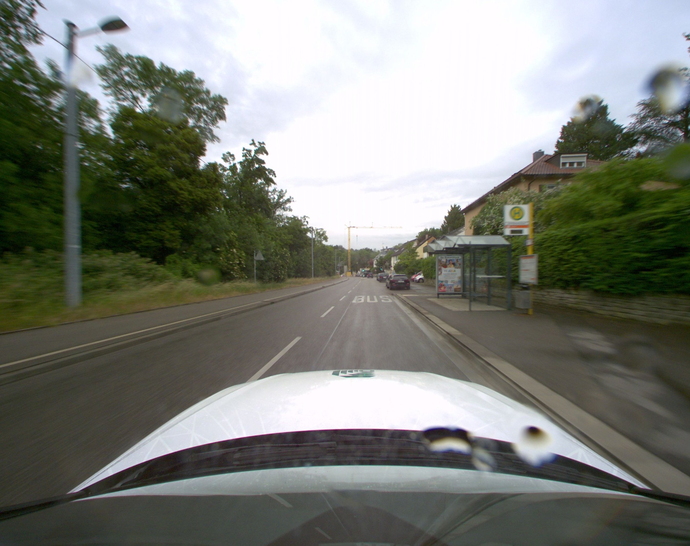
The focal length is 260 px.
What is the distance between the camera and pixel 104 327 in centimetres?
633

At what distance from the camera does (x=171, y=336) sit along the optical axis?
20.1 feet

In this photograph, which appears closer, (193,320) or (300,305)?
(193,320)

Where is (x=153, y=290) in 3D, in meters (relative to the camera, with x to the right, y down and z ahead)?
(-7.84, 0.77, 10.30)

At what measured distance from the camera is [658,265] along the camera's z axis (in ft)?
19.8

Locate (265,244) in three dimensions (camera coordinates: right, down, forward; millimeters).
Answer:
(-9175, -2916, 28202)

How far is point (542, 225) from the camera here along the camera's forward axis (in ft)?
37.5

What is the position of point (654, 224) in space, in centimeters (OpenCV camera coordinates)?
(710, -109, 601)

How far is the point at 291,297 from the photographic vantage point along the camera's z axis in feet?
56.0

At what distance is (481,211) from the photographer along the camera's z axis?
16.8 metres

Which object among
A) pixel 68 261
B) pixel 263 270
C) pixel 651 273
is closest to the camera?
pixel 651 273

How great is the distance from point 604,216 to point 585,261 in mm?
1558

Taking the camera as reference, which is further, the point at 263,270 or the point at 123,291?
the point at 263,270

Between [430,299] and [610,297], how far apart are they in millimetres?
6686

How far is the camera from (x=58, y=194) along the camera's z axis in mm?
10215

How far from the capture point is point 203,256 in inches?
649

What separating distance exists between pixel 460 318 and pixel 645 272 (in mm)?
4384

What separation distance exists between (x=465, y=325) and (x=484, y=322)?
2.68 ft

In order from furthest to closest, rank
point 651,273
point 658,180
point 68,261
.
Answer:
point 68,261
point 658,180
point 651,273

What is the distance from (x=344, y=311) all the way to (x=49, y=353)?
7.68m

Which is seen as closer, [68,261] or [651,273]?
[651,273]

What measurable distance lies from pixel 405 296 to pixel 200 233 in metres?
14.3

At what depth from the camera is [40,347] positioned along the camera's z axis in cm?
454
